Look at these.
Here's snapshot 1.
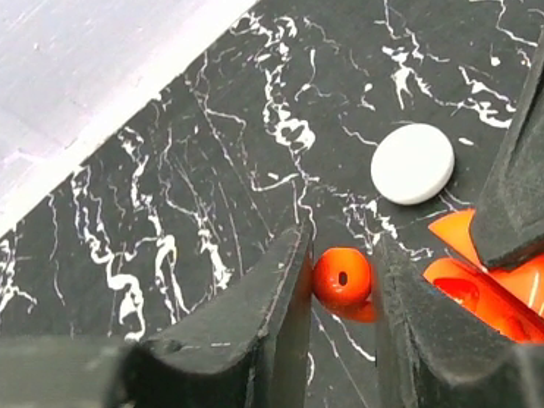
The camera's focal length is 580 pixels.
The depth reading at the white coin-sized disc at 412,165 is 331 mm.
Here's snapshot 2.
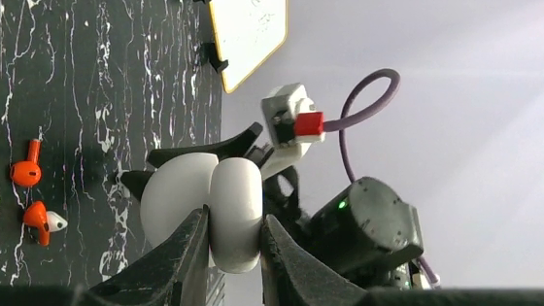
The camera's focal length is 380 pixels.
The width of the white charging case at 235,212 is 19 mm.
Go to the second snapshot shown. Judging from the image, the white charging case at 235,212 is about 44 mm long.
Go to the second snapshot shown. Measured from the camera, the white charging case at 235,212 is 136 mm away.
